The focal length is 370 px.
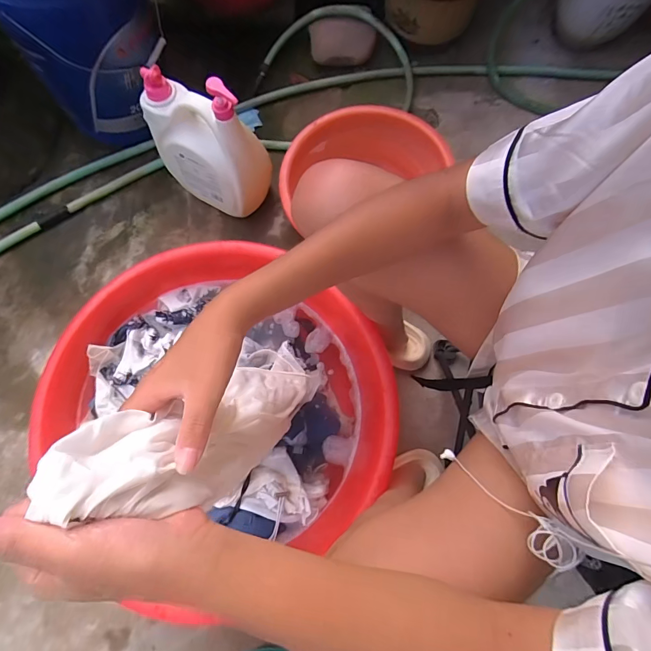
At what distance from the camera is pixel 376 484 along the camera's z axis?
543 mm

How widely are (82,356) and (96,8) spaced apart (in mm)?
620

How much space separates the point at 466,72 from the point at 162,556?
112.8 cm

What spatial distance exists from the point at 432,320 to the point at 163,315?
497 millimetres

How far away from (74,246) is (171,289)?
35.5cm

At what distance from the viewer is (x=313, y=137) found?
2.557 ft

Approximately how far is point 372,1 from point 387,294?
2.798ft

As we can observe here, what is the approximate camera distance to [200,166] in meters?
0.762

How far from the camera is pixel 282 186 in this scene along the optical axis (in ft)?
2.626

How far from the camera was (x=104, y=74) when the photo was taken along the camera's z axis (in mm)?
754

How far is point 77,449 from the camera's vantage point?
0.219 m

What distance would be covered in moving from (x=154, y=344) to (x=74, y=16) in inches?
23.50

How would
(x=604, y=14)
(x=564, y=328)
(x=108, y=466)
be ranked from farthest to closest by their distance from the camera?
(x=604, y=14) → (x=564, y=328) → (x=108, y=466)

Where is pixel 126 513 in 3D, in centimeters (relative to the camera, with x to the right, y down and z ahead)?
(-11.2, 10.6, 20.9)

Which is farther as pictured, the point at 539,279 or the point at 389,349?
the point at 389,349

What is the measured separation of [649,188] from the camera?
8.57 inches

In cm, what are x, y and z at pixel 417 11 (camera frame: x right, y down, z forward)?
(20.6, -70.3, 83.0)

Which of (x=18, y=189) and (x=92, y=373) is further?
(x=18, y=189)

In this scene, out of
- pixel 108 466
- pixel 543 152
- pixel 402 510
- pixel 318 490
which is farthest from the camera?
pixel 318 490

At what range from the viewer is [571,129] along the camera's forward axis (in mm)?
239

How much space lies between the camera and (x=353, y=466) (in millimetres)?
642

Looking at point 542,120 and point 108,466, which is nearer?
point 108,466

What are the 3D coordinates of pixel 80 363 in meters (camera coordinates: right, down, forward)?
(-0.426, 0.065, 0.644)
